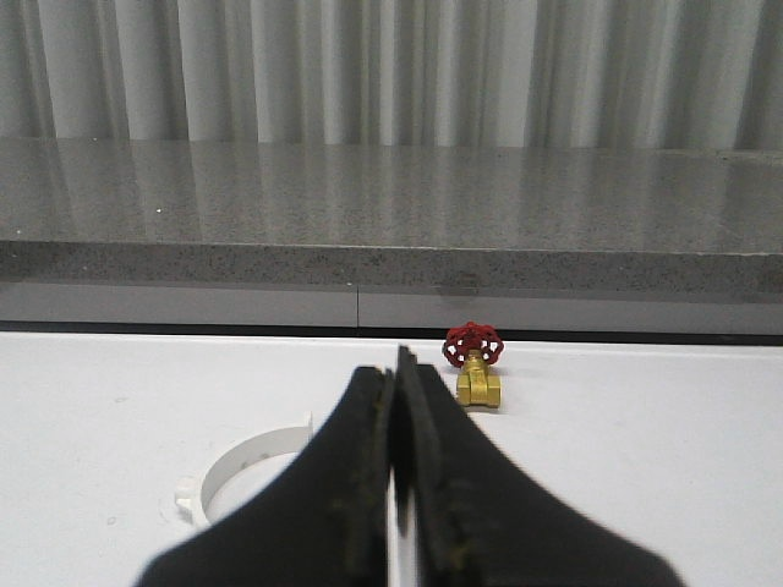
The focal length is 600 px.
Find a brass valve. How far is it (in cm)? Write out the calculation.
Position in the image: (477, 382)
Endpoints: (458, 378), (498, 378)
Size in the image = 498 − 458 = 40 px
Real size ≈ 3.2 cm
Depth = focal length × real size ÷ size in the image = 600 × 3.2 ÷ 40 = 48.0 cm
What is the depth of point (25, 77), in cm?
112.2
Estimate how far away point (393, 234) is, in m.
0.594
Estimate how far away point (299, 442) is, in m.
0.438
